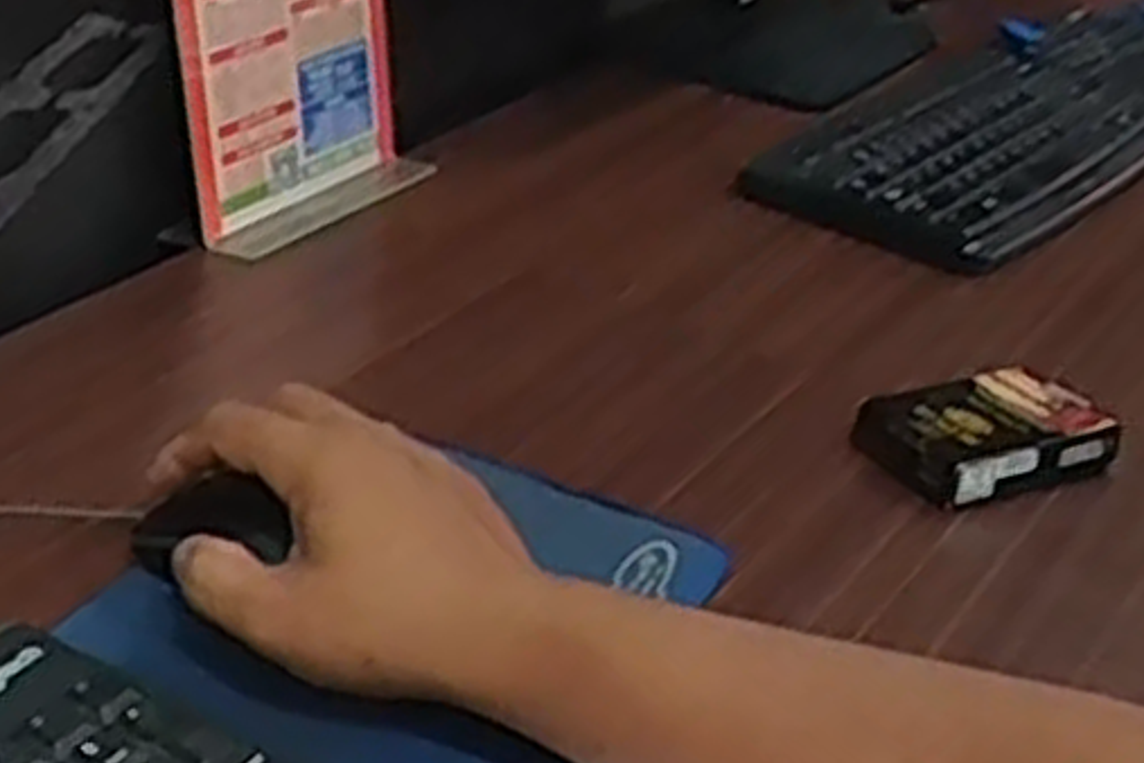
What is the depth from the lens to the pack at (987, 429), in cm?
69.5
